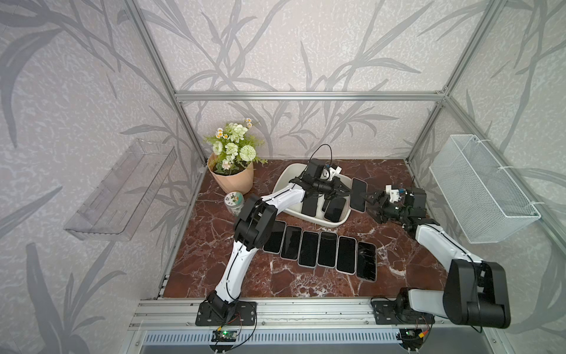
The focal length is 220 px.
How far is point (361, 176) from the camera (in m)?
1.158
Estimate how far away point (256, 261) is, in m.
0.868
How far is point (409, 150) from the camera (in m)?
1.227
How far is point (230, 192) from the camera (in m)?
0.985
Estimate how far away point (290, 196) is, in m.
0.695
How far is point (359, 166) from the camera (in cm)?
120.4
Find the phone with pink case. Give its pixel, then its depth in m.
(291, 242), 0.572 m
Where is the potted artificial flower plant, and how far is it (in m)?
(231, 164), 0.949 m
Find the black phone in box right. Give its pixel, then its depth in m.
(334, 211), 1.163 m
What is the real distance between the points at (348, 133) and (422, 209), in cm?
58.2
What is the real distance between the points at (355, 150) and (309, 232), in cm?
56.6
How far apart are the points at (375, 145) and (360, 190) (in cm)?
41.0
